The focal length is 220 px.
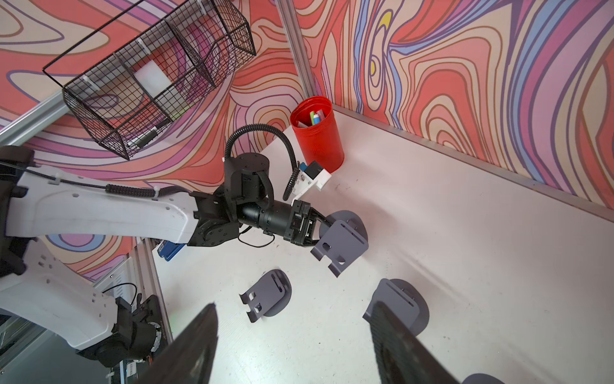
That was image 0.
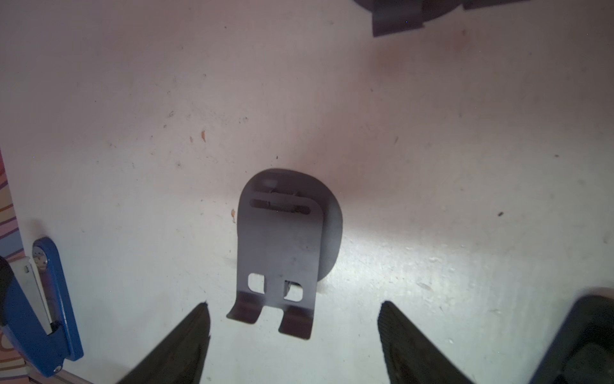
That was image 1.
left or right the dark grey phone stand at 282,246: left
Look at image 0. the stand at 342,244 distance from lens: 34.0 centimeters
